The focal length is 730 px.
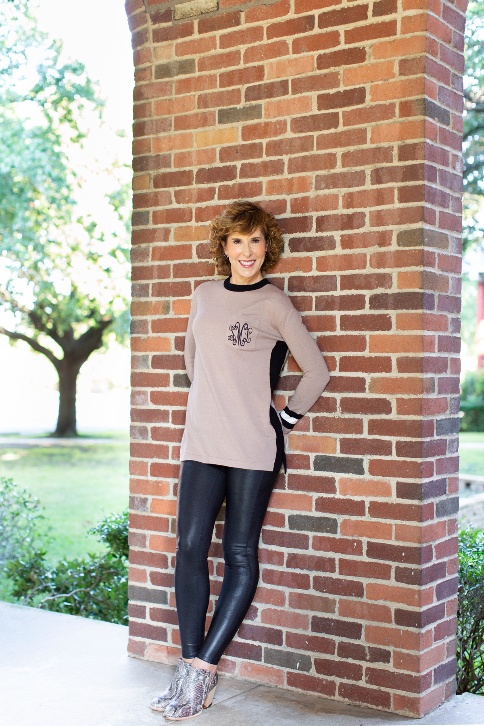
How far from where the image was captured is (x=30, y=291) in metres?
13.6

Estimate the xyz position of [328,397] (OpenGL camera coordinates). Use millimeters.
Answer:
(370, -147, -3098)

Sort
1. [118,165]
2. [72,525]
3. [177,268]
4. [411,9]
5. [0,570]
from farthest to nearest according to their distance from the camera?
1. [118,165]
2. [72,525]
3. [0,570]
4. [177,268]
5. [411,9]

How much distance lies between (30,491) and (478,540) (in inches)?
369

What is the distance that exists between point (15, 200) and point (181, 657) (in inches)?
327

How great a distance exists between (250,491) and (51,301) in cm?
1225

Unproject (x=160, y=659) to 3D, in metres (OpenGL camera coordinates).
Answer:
(-0.39, -1.43, -3.50)

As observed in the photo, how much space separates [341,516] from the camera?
3.06 m

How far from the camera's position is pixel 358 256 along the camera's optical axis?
3.02 m

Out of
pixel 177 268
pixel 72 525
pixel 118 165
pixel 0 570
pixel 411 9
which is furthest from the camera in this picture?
pixel 118 165

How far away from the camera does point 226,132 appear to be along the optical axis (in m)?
3.39

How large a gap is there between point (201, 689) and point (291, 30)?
2798 mm

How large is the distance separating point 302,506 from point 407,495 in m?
0.49

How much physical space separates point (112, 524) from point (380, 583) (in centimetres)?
253

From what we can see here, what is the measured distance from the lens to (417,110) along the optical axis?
2.87m

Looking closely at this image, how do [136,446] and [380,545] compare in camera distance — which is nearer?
[380,545]

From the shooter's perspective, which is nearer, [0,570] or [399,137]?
[399,137]

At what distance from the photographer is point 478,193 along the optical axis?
7.38m

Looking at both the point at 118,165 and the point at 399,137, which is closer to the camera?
the point at 399,137

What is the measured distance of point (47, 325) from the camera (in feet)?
57.2

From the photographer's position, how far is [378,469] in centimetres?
296

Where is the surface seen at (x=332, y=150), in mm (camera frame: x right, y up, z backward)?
(384, 897, -3074)

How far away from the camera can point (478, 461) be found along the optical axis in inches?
539
